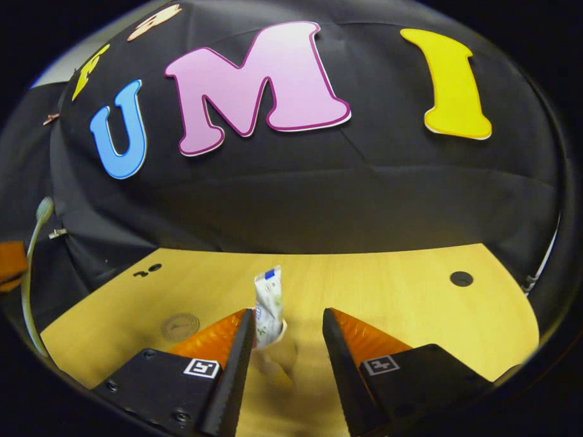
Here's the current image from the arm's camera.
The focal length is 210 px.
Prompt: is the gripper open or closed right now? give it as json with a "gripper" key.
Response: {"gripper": "open"}

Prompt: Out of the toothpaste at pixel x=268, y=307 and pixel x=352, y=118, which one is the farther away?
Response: Pixel x=352, y=118.

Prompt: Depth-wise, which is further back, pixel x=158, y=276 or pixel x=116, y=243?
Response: Pixel x=116, y=243.

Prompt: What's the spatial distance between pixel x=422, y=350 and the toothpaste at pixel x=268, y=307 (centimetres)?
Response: About 15.0 cm.

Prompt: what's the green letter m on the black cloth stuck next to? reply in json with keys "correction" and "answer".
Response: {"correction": "the letter m is pink, not green", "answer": "it's between a blue u and a yellow i"}

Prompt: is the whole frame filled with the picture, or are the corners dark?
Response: the corners are dark, since the wide fisheye view is rounded off at the edges.

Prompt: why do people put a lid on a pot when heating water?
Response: it keeps the heat in so the water boils faster.

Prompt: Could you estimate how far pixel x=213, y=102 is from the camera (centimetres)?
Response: About 31.5 cm.

